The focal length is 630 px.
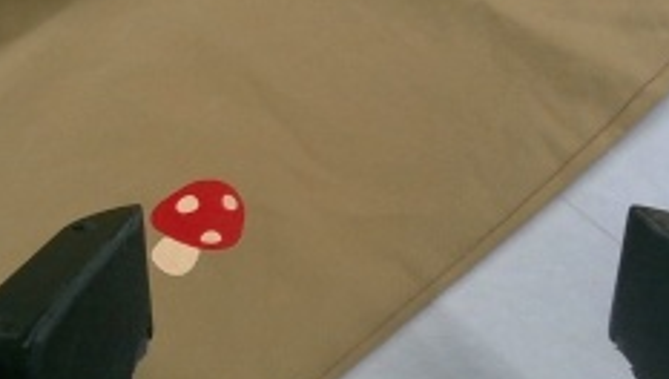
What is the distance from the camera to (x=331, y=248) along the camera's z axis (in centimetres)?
15.1

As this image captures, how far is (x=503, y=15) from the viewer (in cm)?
18.7

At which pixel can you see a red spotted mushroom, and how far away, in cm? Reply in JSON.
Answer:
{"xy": [196, 222], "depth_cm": 15.6}

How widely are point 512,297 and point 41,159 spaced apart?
4.99 inches

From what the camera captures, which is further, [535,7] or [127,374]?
[535,7]

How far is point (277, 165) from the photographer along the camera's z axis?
164mm

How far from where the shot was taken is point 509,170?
0.527ft

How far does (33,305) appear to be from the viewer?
0.07m

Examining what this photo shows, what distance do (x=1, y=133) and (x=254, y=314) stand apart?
9.1cm

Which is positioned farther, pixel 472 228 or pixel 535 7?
pixel 535 7

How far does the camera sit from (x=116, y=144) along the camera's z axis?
6.64 inches

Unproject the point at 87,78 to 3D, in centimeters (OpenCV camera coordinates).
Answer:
(-7.2, -3.2, 18.1)

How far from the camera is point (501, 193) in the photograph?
158 millimetres

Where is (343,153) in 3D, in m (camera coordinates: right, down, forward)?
(0.002, -0.009, 0.165)

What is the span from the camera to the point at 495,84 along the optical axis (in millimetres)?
174

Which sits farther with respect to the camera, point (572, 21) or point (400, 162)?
point (572, 21)

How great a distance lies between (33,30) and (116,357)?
14.3cm

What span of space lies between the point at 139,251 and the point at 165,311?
5.6 centimetres
